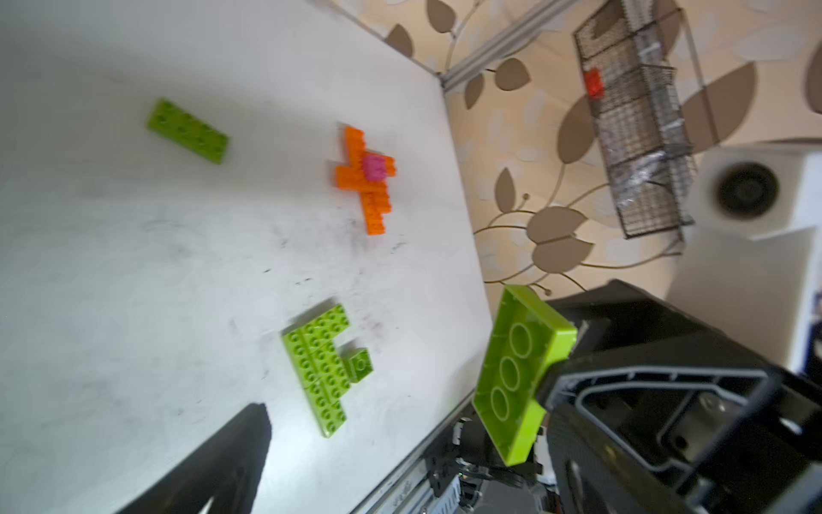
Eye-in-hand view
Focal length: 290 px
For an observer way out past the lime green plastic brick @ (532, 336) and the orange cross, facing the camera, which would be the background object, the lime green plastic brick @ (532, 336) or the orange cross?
The lime green plastic brick.
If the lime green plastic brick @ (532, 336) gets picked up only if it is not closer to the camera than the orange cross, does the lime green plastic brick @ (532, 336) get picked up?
No.
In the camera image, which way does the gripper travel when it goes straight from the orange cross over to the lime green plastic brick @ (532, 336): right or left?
Right.
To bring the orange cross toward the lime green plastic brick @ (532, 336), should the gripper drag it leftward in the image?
No.
